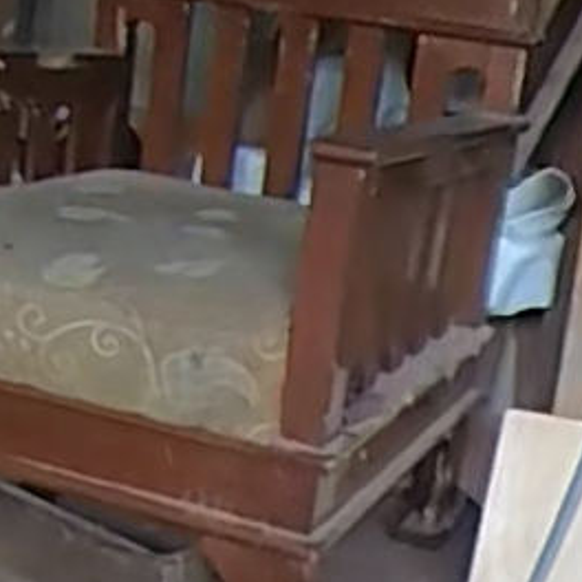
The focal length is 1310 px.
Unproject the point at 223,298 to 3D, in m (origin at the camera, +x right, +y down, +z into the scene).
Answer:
(-0.063, 0.007, 1.238)

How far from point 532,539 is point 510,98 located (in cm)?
60.3

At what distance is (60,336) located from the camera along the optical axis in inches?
49.33

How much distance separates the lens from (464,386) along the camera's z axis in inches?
68.66

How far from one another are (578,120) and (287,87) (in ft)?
1.411

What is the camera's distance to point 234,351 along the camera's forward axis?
1210mm

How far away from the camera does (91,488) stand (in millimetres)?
1326

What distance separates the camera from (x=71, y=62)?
5.772 ft

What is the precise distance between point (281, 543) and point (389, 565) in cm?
50.6

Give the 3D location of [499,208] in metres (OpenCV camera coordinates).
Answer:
(0.282, -0.112, 1.761)

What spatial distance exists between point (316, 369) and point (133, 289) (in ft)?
0.640

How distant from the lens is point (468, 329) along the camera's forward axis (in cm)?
175.1

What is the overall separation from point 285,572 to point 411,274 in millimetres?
579

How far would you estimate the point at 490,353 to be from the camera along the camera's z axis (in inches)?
71.32

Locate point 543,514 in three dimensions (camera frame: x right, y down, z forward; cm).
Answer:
(31.5, 27.9, 161.6)

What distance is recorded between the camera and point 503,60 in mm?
1732

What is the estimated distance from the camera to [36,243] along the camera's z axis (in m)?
1.346
